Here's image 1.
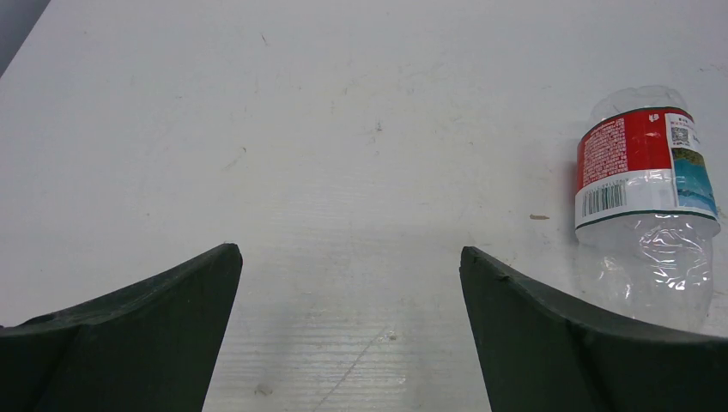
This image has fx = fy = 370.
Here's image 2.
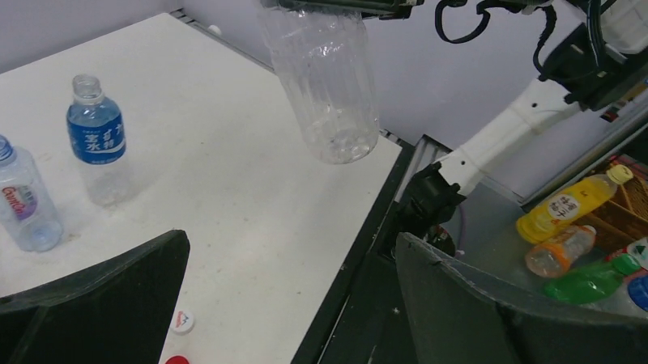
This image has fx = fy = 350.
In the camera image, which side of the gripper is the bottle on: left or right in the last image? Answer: Left
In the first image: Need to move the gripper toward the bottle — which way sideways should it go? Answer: Right
